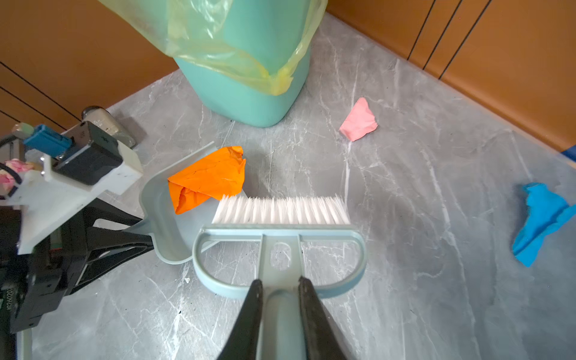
Input: What's the physical length of the small orange scrap?
Output: about 9.7 centimetres
Input: the depth at the small orange scrap?
Output: about 24.7 centimetres
